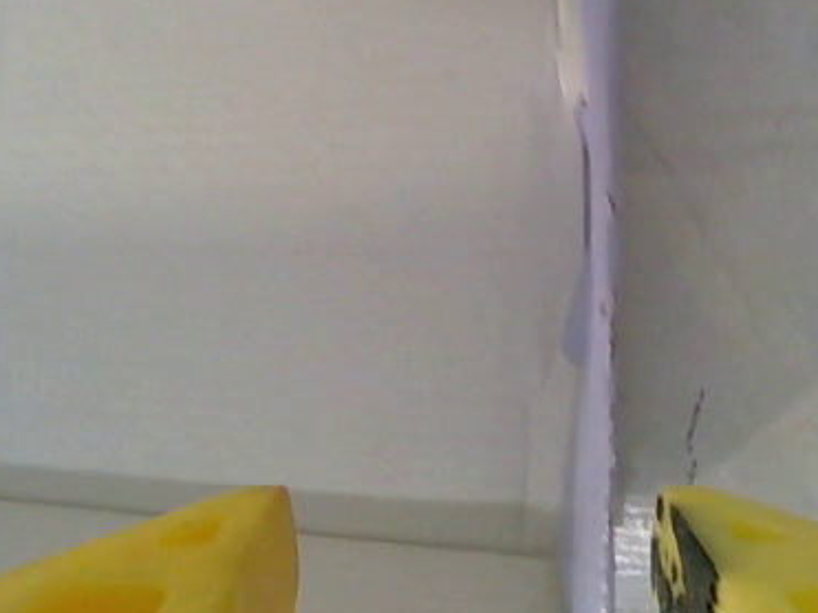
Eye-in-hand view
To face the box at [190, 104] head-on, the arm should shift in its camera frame up.
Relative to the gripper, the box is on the left.
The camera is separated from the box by 0.173 m.
